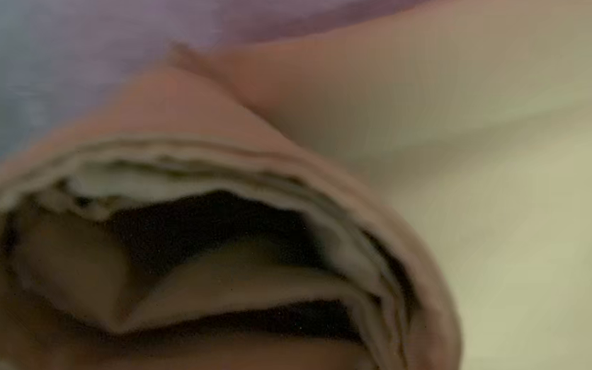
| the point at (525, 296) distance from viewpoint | 17.9 cm. |
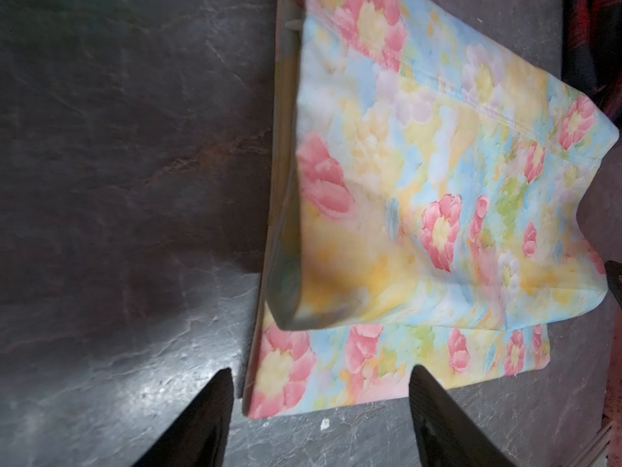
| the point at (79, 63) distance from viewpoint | 9.9 cm. |
